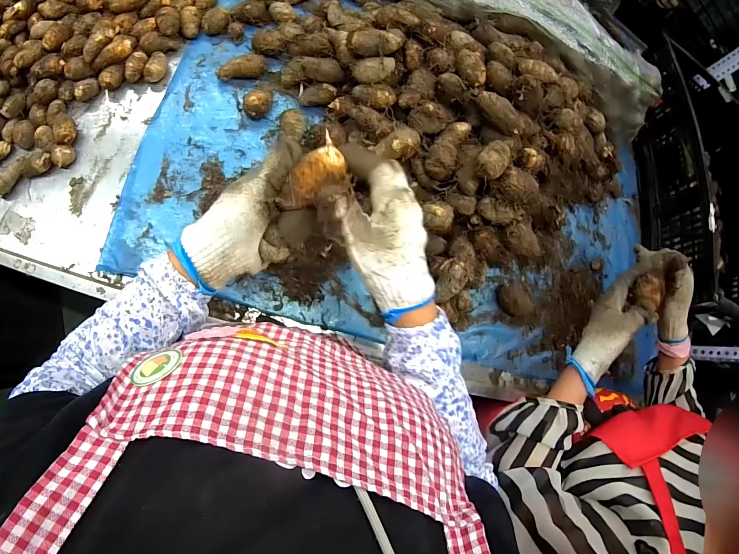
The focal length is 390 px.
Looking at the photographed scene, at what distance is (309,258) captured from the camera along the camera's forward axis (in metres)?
0.50

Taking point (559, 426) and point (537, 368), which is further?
point (537, 368)

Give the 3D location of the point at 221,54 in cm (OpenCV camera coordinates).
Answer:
(-21.8, -36.5, 51.4)

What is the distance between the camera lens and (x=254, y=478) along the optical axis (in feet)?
0.53

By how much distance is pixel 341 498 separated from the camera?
17.5cm

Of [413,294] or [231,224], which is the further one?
[413,294]

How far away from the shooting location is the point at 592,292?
24.70 inches

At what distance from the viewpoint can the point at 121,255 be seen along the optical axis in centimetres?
44.0

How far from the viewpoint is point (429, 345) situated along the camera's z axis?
0.34m

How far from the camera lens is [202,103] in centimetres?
49.6

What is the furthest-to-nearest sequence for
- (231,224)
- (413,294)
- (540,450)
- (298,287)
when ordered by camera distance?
(298,287)
(540,450)
(413,294)
(231,224)

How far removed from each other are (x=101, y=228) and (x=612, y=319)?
0.68m

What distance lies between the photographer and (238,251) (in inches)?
12.60

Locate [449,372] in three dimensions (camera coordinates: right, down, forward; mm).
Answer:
(78, 88, 348)

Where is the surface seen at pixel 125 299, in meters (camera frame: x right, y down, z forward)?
(-0.216, 0.021, 0.294)

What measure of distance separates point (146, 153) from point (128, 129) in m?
0.06

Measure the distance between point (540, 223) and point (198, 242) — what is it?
500mm

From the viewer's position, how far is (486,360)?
1.864ft

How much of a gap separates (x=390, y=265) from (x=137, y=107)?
46.7cm

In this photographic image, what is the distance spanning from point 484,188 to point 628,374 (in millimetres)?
556

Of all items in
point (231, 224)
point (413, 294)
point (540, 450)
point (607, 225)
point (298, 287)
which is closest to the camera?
point (231, 224)

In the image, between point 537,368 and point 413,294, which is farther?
point 537,368

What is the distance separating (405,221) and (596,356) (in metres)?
0.30
